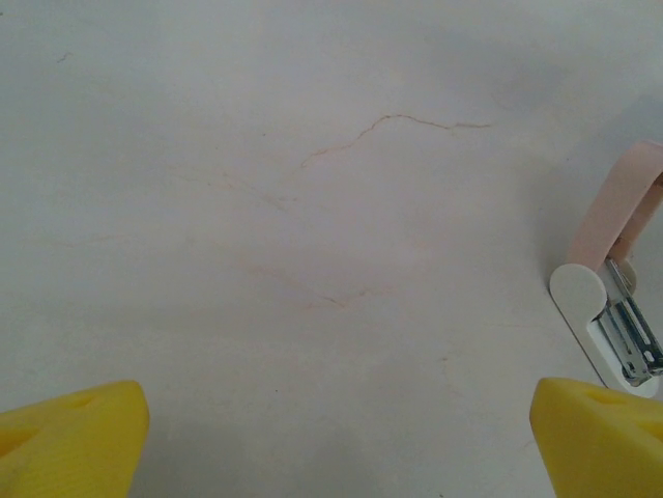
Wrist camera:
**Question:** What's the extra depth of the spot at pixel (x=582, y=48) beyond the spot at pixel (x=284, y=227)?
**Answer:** ~15.1 cm

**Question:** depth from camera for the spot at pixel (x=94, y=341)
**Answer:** ~13.2 cm

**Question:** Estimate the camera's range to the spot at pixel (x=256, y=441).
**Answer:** ~13.2 cm

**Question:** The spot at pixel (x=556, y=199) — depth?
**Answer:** ~23.0 cm

